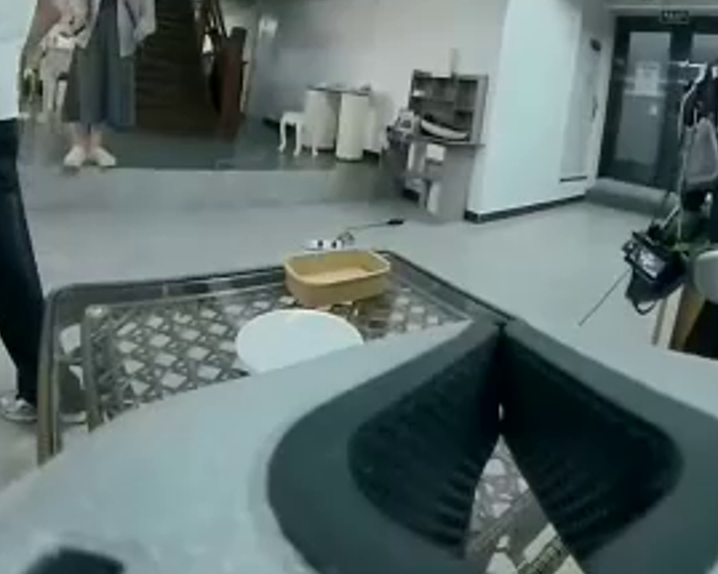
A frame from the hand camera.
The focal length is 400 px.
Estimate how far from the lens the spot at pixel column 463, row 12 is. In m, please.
Maybe 3.017m.
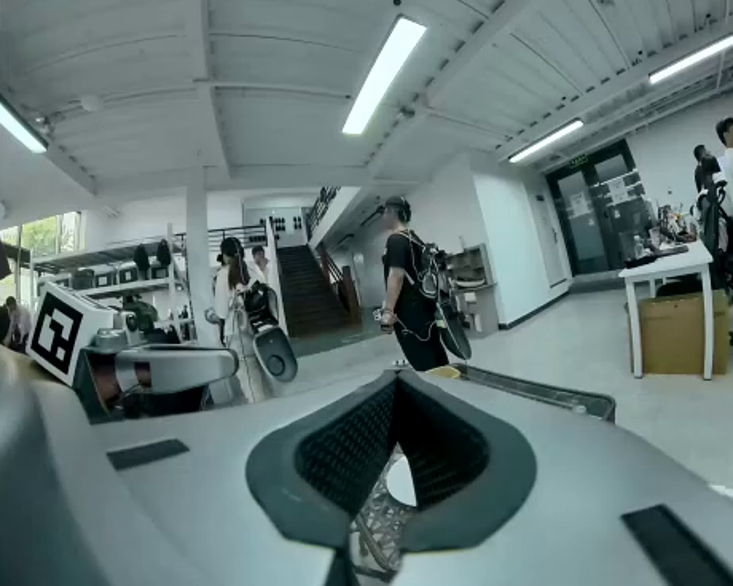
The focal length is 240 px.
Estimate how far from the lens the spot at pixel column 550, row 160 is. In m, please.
Maybe 3.487m.
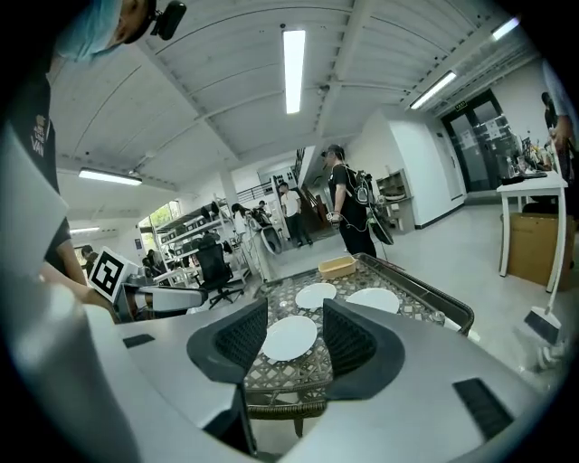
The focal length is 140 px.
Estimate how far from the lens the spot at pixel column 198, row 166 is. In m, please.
Maybe 2.743m.
